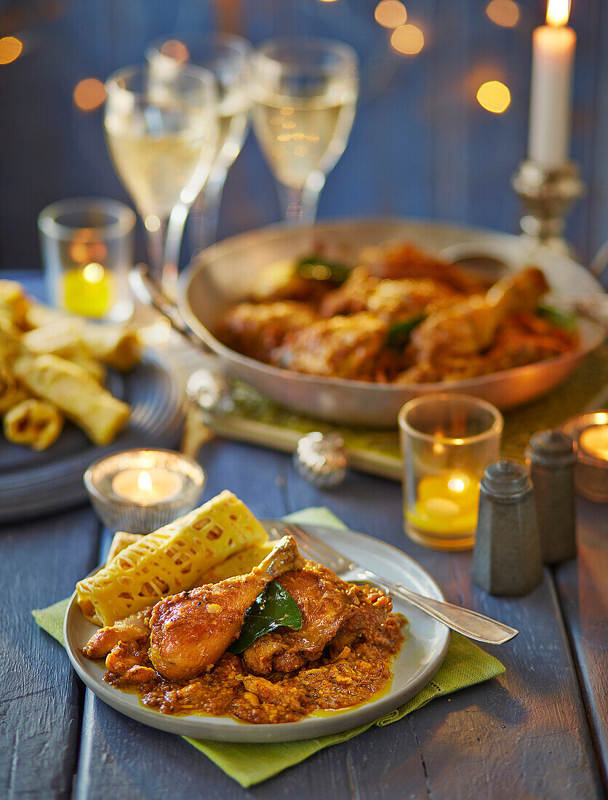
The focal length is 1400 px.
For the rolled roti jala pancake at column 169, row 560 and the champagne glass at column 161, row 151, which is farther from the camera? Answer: The champagne glass.
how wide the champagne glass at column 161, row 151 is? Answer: 91 mm.
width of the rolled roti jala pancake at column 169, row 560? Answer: 40 mm.
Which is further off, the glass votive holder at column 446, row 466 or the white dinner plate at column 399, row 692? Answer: The glass votive holder.
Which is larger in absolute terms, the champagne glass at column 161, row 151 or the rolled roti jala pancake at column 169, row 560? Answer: The champagne glass.
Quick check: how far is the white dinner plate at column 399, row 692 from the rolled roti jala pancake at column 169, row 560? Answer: 170 mm.
